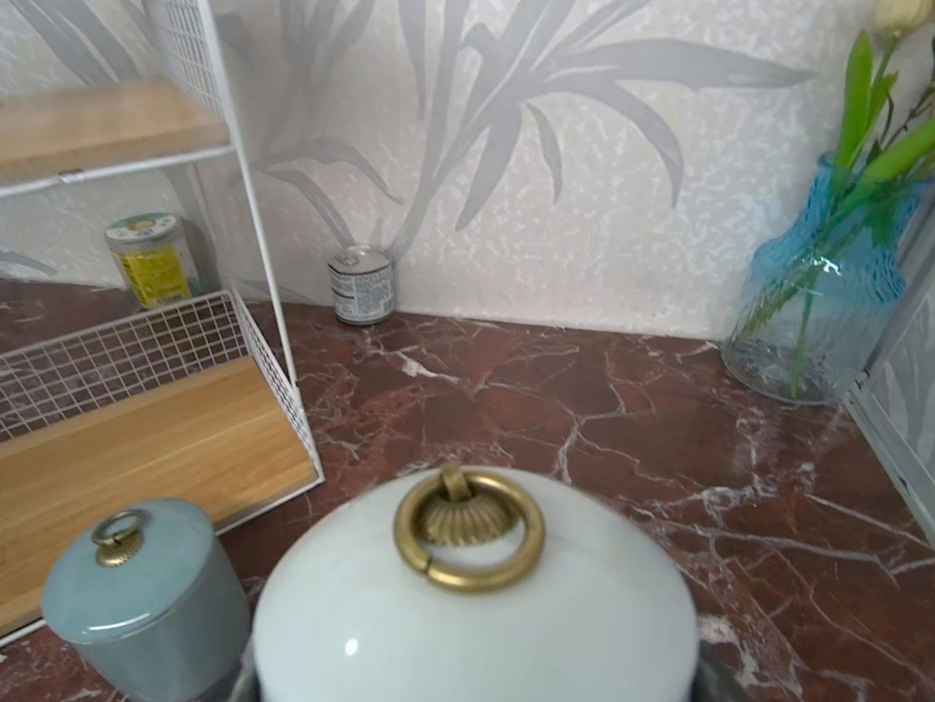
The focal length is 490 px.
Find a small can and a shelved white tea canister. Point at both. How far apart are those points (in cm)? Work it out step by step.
Small can: at (360, 267), depth ~ 56.1 cm
Shelved white tea canister: at (476, 624), depth ~ 6.7 cm
Offset across the image ~ 20.2 cm
Depth offset = 56.1 - 6.7 = 49.4 cm
Distance = sqrt(offset across the image**2 + depth offset**2) = sqrt(20.2**2 + 49.4**2) = 53.4 cm
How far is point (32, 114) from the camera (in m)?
0.288
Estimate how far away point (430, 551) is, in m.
0.076
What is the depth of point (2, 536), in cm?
35.8
